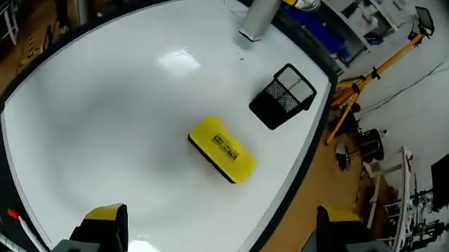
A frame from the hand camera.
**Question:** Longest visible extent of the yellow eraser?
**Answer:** 11.1 centimetres

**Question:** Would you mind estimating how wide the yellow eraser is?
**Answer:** 5.4 centimetres

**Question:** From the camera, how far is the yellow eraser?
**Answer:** 25.2 centimetres

